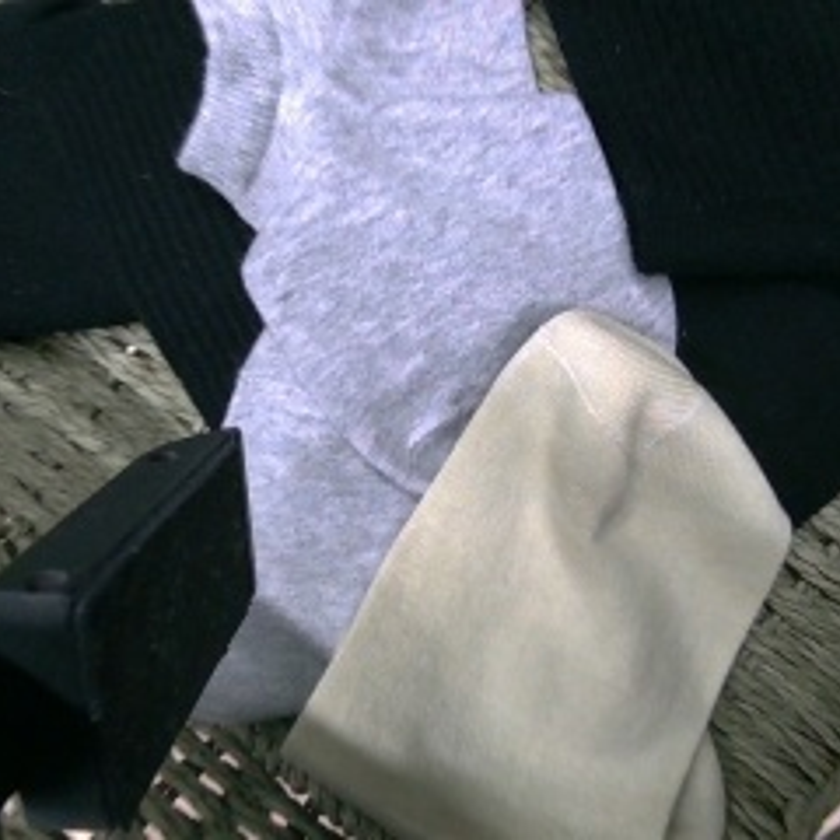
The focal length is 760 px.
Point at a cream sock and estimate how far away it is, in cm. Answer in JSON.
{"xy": [551, 586], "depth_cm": 14.8}
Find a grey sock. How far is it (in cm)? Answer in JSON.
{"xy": [393, 264], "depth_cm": 14.5}
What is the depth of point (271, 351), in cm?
15.5
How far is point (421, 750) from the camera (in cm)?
14.7
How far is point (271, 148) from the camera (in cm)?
15.0
